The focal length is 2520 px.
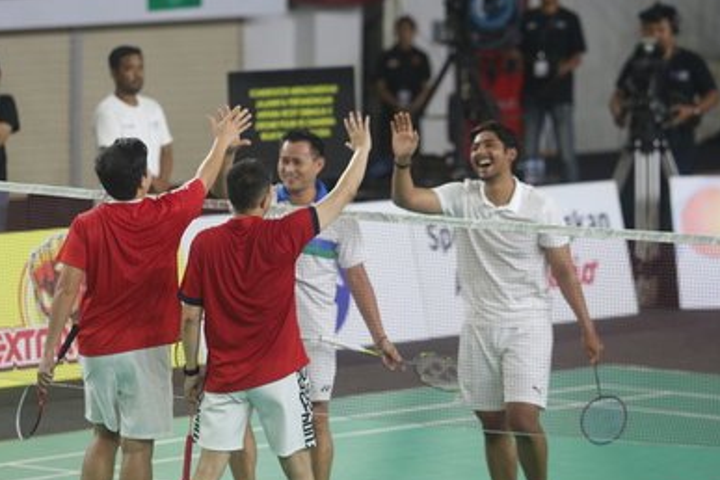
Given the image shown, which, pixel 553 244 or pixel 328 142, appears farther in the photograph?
pixel 328 142

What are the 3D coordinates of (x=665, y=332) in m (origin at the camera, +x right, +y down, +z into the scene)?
(2.56, 0.77, 21.25)

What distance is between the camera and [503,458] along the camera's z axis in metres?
13.2

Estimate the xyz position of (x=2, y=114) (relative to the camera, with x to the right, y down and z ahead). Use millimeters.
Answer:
(-2954, -1038, 20782)

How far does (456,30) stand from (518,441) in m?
14.1

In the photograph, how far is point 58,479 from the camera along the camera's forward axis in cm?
1555

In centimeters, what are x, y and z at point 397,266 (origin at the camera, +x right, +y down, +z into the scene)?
(30, 21, 2006)

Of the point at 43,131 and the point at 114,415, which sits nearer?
the point at 114,415

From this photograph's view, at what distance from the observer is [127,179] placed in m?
12.3

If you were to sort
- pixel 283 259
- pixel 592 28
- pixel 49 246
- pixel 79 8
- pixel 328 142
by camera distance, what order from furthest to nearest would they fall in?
pixel 592 28 → pixel 79 8 → pixel 328 142 → pixel 49 246 → pixel 283 259

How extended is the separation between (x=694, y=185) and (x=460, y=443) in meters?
6.89

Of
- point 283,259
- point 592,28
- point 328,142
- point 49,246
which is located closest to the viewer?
point 283,259

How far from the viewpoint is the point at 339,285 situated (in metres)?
19.4

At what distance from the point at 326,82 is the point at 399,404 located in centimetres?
582

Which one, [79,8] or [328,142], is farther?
[79,8]

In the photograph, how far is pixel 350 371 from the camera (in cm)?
1945

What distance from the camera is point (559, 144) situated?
27113mm

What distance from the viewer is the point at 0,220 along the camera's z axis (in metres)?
19.7

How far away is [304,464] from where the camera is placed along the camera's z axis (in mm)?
12252

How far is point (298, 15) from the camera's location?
101 feet

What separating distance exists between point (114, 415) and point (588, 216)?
10296 millimetres

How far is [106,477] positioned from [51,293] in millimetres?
5501

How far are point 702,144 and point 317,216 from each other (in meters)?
24.9
